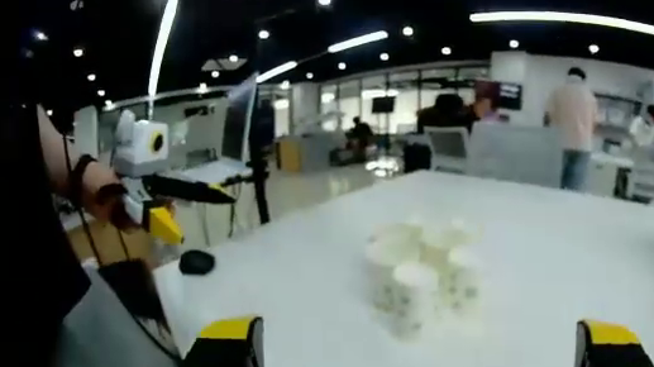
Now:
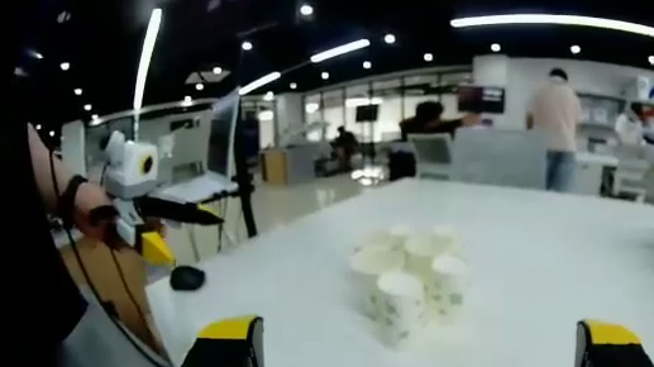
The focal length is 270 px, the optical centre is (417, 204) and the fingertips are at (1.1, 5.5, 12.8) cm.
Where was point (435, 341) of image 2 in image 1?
[448, 334]
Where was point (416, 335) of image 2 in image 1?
[429, 328]
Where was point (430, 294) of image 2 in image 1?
[446, 287]
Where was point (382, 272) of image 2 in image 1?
[398, 263]
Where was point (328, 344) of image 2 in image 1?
[338, 334]
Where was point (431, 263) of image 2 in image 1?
[447, 256]
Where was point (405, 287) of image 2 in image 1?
[421, 279]
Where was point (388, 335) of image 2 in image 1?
[401, 327]
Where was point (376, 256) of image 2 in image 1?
[391, 246]
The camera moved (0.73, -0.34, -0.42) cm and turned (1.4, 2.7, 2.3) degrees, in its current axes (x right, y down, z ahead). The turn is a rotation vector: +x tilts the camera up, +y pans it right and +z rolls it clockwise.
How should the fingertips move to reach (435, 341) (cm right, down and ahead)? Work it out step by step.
Match in image 1: (448, 334)
Lens distortion: too large to triangulate
Estimated depth ~ 31.3 cm
Right of the camera ~ 2.3 cm
Down from the camera ~ 17.5 cm
From the fingertips = (right, down, depth) - fingertips = (2.3, 17.5, 31.3) - (1.1, 5.5, 12.8) = (1.2, 12.0, 18.5) cm
Between the fingers? no
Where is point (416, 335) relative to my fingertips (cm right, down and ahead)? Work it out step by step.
Match in image 1: (429, 328)
Lens distortion: small
With the camera's turn undone = (429, 328) rotated by (-1.4, -2.7, -2.3) degrees = (421, 336)
Shift in x = 421 - 416 = 5 px, too small to triangulate
Estimated depth ~ 31.1 cm
Right of the camera ~ -0.1 cm
Down from the camera ~ 16.6 cm
From the fingertips = (right, down, depth) - fingertips = (-0.1, 16.6, 31.1) - (1.1, 5.5, 12.8) = (-1.2, 11.1, 18.3) cm
Between the fingers? no
